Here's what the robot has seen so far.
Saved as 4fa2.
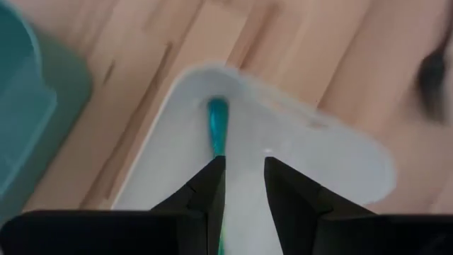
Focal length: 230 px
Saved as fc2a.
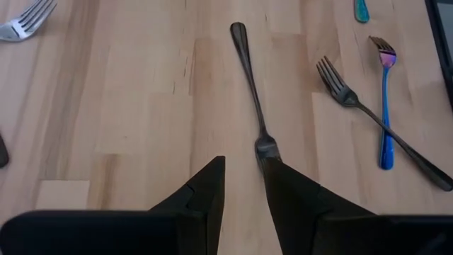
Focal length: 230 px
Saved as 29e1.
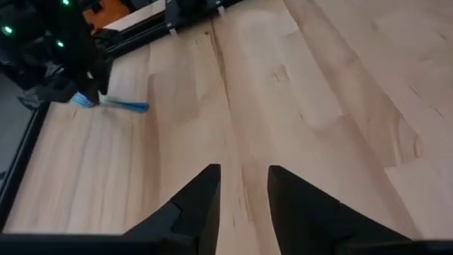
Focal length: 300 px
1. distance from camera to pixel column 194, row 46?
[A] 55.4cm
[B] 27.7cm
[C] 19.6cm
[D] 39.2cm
A
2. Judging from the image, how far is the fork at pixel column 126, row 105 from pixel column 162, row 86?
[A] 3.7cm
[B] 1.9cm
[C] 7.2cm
C
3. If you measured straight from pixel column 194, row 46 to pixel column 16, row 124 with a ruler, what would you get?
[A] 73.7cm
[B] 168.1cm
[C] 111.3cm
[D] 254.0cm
D
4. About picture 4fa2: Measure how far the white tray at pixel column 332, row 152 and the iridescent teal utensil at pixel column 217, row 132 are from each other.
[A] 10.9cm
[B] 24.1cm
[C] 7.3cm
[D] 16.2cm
A
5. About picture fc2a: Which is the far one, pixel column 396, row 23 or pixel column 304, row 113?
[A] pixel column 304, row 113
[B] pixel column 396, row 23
B
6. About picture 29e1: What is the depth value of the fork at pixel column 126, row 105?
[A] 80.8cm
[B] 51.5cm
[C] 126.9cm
B
